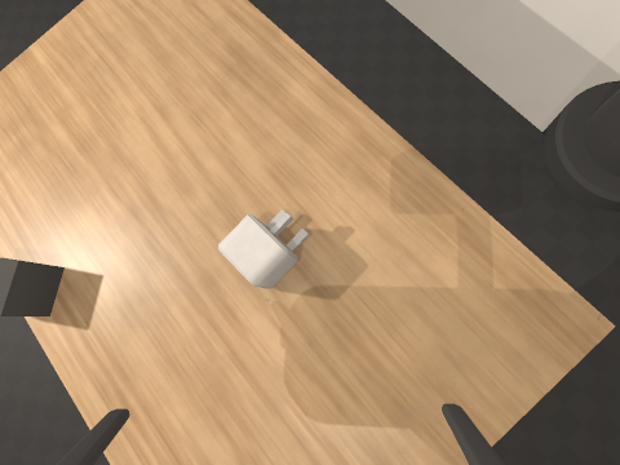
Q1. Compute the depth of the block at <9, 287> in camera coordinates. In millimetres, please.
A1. Maybe 272 millimetres.

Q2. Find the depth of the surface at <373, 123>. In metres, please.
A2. Approximately 0.292 metres.

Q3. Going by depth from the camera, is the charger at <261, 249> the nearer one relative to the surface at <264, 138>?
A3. yes

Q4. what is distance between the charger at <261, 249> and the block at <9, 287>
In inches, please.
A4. Roughly 7.5 inches in a straight line.

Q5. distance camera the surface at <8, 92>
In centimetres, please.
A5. Approximately 37.1 centimetres.

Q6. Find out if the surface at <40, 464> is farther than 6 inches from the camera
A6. yes

